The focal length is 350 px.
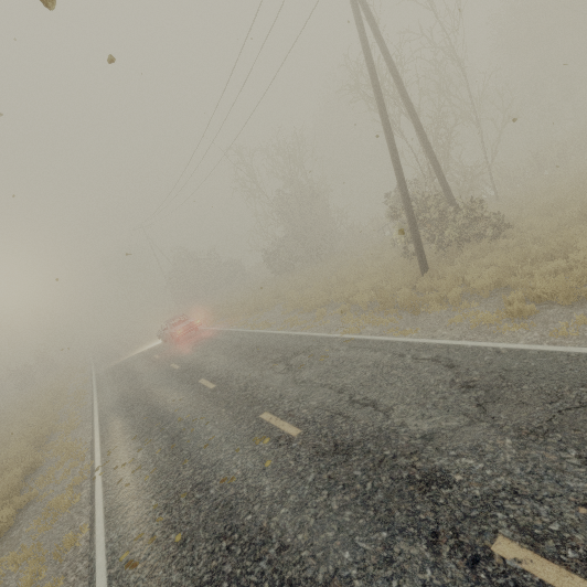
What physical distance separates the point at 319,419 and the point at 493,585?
3678 mm

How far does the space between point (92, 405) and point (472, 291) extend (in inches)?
651

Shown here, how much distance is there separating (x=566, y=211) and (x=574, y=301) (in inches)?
268

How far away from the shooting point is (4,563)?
648cm

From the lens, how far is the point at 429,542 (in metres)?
3.47

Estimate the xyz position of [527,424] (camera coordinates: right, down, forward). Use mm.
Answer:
(2864, 1622, 4457)

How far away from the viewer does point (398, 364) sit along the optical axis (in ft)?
23.9

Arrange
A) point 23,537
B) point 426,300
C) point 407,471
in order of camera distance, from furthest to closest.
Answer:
point 426,300, point 23,537, point 407,471

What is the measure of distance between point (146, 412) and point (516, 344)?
1036 centimetres

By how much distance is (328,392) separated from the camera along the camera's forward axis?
7.29 m

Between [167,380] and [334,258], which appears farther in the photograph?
[334,258]

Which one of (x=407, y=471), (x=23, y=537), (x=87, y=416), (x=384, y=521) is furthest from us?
(x=87, y=416)

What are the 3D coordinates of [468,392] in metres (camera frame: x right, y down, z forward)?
(2.66, 1.53, 5.53)

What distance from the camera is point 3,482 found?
384 inches

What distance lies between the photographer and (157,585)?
433 cm

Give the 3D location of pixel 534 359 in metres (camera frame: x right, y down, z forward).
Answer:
(3.77, 1.05, 5.77)

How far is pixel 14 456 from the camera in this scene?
1191cm

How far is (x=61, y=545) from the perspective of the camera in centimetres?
638

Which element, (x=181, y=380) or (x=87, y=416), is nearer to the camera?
(x=181, y=380)

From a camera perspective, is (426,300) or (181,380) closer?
(426,300)

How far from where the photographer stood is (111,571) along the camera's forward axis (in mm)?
4948
